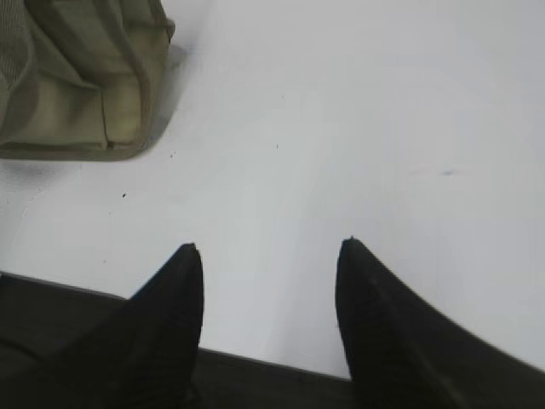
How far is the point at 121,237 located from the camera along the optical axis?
356mm

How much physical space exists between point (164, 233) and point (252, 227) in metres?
0.075

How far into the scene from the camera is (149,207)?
14.49 inches

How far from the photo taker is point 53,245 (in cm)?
35.4

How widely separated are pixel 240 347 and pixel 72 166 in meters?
0.225

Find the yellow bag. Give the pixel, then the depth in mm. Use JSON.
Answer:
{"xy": [81, 81], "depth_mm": 349}

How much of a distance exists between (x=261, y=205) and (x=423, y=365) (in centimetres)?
30.3

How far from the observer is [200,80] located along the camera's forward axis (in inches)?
16.89

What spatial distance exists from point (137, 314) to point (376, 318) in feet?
0.156

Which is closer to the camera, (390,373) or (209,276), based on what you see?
(390,373)

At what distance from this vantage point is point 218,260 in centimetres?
34.5

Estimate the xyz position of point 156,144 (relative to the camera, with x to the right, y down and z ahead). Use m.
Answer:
(-0.112, -0.042, 0.397)

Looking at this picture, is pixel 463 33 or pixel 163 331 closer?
pixel 163 331

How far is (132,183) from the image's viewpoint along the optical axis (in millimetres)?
379

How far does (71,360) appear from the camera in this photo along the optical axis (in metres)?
0.067

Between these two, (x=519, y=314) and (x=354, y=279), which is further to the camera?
(x=519, y=314)

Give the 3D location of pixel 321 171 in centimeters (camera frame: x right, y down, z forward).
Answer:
(4.3, -1.6, 37.9)

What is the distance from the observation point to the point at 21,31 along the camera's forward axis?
0.887 feet
